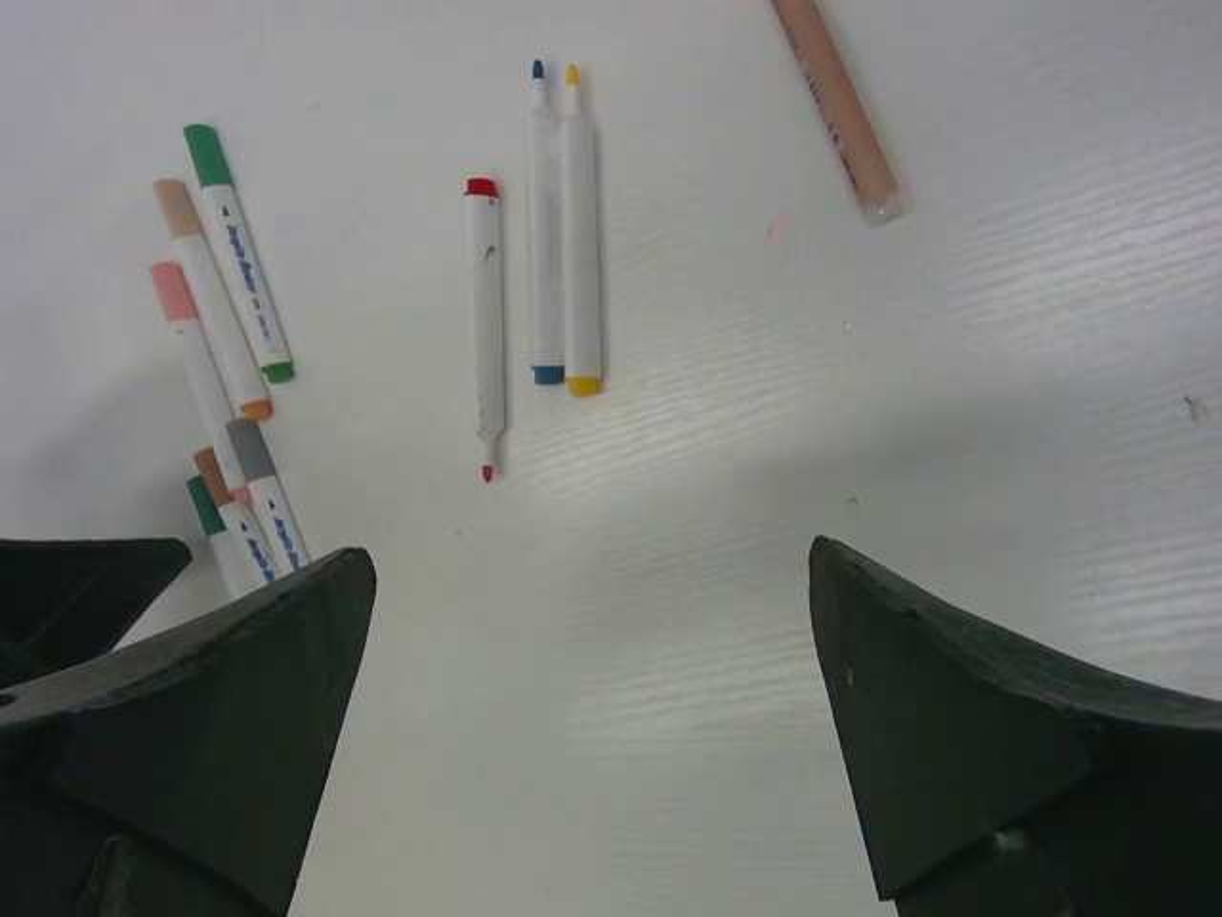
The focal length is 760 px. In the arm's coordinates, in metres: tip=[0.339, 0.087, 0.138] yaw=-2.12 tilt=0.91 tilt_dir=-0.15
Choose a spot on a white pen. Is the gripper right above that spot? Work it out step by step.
White pen: at (482, 199)
Where the gripper would land: (754, 502)
Offset right in the picture ≈ -0.097 m
Offset up in the picture ≈ 0.108 m
Picture right, in the arm's axes = (cos(yaw), sin(yaw)) = (cos(-2.12), sin(-2.12)) = (-0.522, -0.853)
Picture up, in the arm's axes = (-sin(yaw), cos(yaw)) = (0.853, -0.522)
Move = offset right × picture right + offset up × picture up = -0.097 × (-0.522, -0.853) + 0.108 × (0.853, -0.522) = (0.143, 0.026) m
New position = tip + move = (0.339, 0.087) + (0.143, 0.026) = (0.482, 0.113) m
Distance to move = √(0.143² + 0.026²) = 0.145 m
Lined up (within 0.02 m)? 0.145 ≥ 0.02, so no
